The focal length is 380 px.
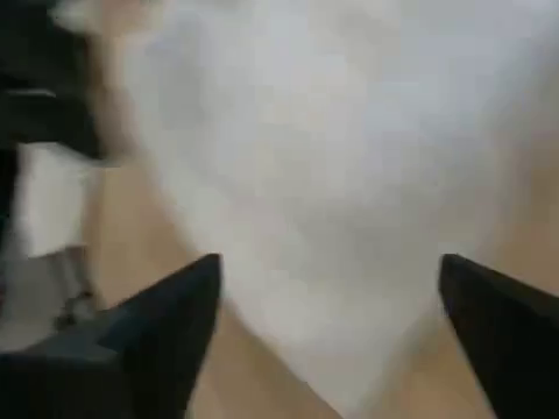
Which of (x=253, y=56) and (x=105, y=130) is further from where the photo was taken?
(x=253, y=56)

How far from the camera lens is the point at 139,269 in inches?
15.30

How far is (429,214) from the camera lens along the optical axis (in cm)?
18.3

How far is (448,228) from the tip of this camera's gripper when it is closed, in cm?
9.3

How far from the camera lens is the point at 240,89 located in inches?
11.84

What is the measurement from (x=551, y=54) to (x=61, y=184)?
554mm

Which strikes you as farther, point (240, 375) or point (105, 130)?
point (240, 375)

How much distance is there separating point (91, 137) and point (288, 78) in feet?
0.439

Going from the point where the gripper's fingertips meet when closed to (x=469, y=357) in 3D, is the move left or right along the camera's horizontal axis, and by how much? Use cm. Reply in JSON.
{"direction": "right", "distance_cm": 2.5}

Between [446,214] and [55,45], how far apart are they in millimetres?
203

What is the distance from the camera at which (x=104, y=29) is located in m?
0.498

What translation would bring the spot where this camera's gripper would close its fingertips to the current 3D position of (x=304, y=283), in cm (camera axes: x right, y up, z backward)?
(-0.2, -2.7, -12.7)

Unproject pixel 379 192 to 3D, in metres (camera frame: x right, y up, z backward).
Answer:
(0.055, 0.009, -0.205)

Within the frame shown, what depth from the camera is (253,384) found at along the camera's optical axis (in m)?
0.258

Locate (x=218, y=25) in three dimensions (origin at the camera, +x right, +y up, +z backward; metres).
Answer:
(-0.053, 0.161, -0.334)

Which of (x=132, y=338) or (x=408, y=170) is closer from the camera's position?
(x=132, y=338)

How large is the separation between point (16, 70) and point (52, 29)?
26mm

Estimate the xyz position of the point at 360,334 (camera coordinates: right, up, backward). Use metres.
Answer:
(0.044, -0.068, -0.204)

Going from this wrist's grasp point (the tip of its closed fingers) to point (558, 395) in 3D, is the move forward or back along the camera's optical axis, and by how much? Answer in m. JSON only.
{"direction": "back", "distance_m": 0.049}

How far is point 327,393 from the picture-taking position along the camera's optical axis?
21.4 centimetres

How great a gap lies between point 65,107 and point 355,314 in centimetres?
18.2

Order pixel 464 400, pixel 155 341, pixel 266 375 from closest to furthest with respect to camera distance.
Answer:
pixel 155 341, pixel 464 400, pixel 266 375

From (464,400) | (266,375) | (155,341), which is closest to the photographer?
(155,341)

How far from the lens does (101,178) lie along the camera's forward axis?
46.5 centimetres

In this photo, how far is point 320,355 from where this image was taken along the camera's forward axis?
22.1cm

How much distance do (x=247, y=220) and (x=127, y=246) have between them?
193 mm

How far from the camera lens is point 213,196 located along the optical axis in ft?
1.017
